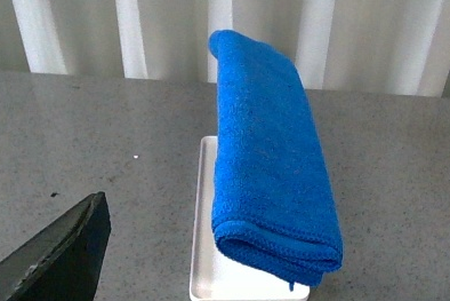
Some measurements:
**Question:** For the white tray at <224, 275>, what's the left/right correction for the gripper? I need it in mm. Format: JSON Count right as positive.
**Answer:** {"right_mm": -30}

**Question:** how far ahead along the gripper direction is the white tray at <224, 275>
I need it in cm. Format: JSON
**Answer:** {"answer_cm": 21.3}

